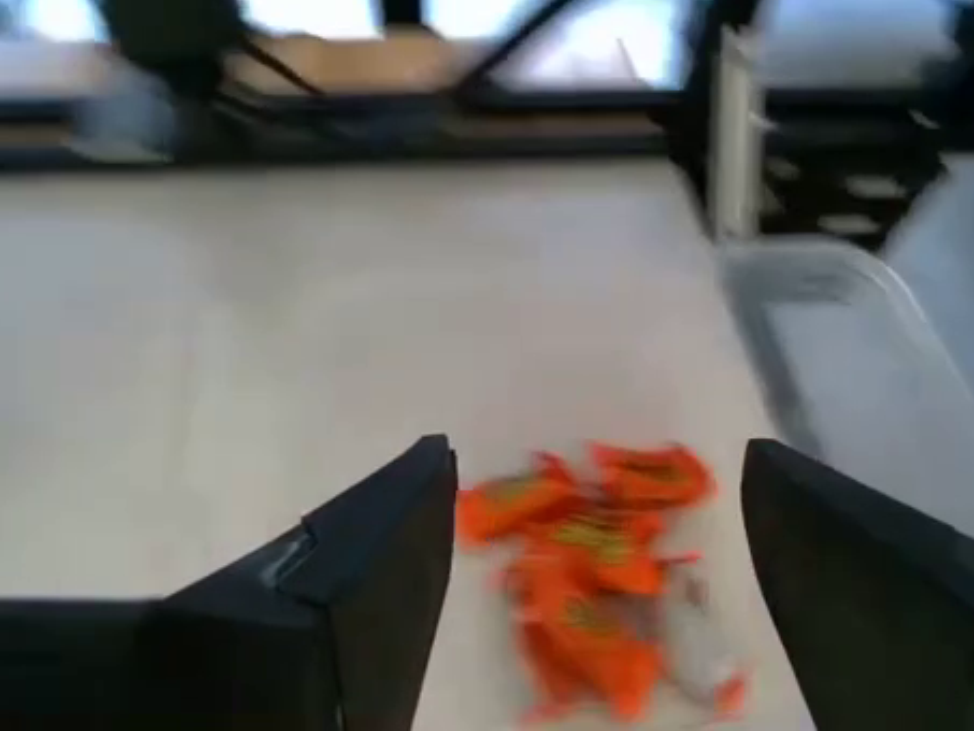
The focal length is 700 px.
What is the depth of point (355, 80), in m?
0.558
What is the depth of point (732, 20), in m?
0.459
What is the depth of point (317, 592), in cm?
6.1
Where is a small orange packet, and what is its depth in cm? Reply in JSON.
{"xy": [652, 476], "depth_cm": 38.7}
